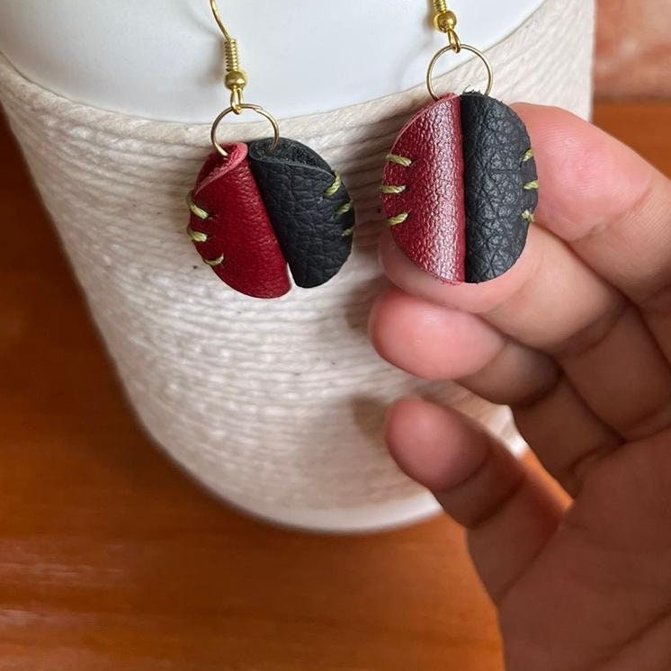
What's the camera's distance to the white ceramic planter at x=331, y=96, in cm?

The camera is 24.6 cm from the white ceramic planter at x=331, y=96.

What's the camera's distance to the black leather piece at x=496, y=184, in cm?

The camera is 25.4 cm from the black leather piece at x=496, y=184.

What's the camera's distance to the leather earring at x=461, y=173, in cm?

The camera is 25.1 cm from the leather earring at x=461, y=173.

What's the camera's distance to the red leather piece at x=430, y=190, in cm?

The camera is 25.0 cm from the red leather piece at x=430, y=190.

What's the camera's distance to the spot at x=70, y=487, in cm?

The camera is 34.4 cm from the spot at x=70, y=487.

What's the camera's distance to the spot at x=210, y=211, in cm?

The camera is 24.6 cm from the spot at x=210, y=211.

